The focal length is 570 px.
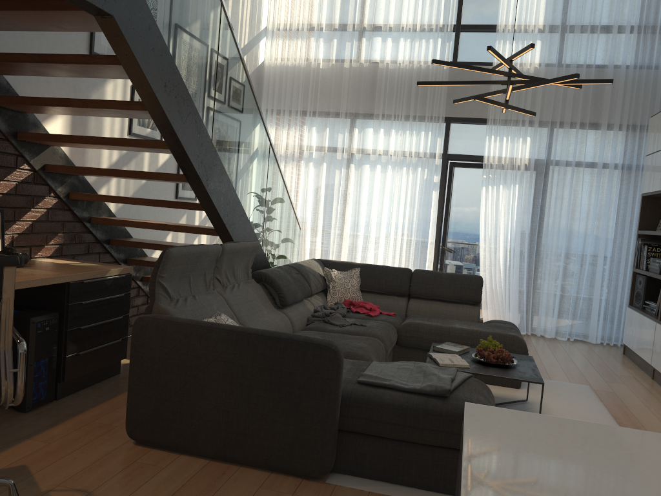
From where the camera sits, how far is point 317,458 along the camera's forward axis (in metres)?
2.59

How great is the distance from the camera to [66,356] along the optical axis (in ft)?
10.9

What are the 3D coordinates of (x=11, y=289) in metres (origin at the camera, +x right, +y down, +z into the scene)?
(-1.13, 0.15, 2.03)

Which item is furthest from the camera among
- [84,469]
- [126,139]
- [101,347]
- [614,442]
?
[101,347]

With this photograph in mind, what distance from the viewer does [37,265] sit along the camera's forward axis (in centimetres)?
354

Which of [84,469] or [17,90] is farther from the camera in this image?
[17,90]

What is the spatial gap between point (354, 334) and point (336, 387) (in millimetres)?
1440

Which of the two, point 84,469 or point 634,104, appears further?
point 634,104

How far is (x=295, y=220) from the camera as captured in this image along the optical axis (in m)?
5.52

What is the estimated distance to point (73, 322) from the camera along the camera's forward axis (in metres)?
3.36

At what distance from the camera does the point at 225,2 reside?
6167mm

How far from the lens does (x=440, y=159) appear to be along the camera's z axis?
22.2ft

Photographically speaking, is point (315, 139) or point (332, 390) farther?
point (315, 139)

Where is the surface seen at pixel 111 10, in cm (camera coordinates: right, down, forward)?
(-95, -103, 249)

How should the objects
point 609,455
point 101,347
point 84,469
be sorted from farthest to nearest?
point 101,347 > point 84,469 > point 609,455

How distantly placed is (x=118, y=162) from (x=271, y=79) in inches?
121

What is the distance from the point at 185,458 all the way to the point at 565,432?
6.88ft

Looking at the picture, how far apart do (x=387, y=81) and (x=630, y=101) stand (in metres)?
2.73

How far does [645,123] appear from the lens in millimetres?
6217

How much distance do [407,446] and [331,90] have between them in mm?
5364

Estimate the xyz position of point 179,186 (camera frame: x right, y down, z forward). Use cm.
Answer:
(-147, -59, 558)

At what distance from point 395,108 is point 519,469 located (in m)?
6.43

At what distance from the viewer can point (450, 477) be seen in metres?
2.56
